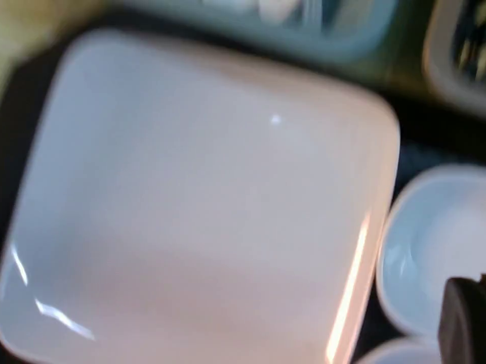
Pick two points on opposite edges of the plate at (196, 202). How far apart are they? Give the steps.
Real size ≈ 24.2 cm
Edges: (21, 182), (374, 263)
Size in the image = √((374 - 21)² + (263 - 182)²) = 362 px
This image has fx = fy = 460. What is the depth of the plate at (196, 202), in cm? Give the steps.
Depth = focal length × real size / size in the image = 460 × 24.2 / 362 = 30.8 cm
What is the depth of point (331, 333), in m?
0.316
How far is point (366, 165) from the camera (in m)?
0.313
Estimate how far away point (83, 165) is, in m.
0.310
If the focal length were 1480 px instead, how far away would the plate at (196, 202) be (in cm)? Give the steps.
Depth = focal length × real size / size in the image = 1480 × 24.2 / 362 = 98.9 cm
